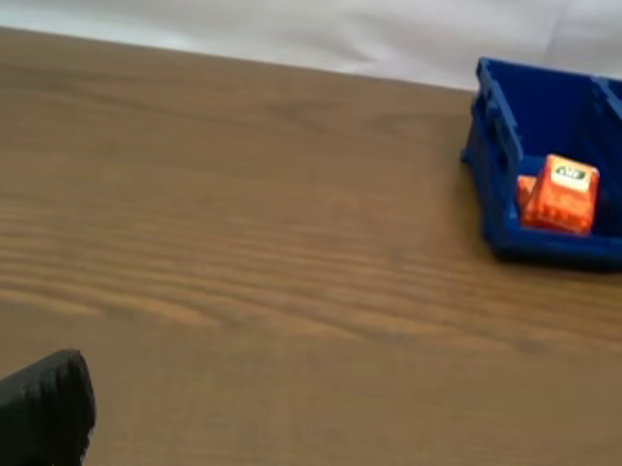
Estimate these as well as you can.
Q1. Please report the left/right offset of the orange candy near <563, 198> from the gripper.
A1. Right 10.7 centimetres.

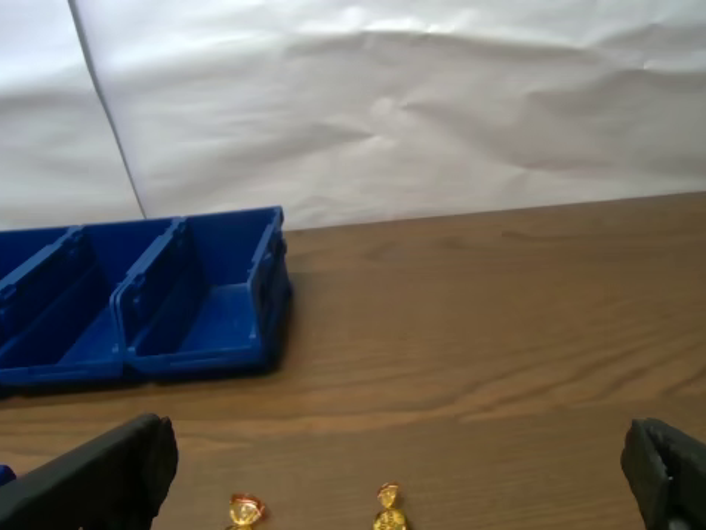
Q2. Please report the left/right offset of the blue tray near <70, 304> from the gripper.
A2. Left 30.3 centimetres.

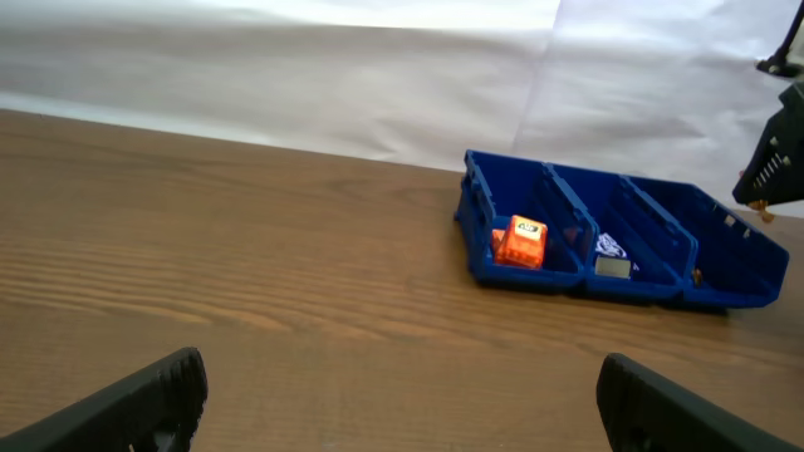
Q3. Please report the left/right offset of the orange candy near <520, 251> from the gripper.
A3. Right 10.3 centimetres.

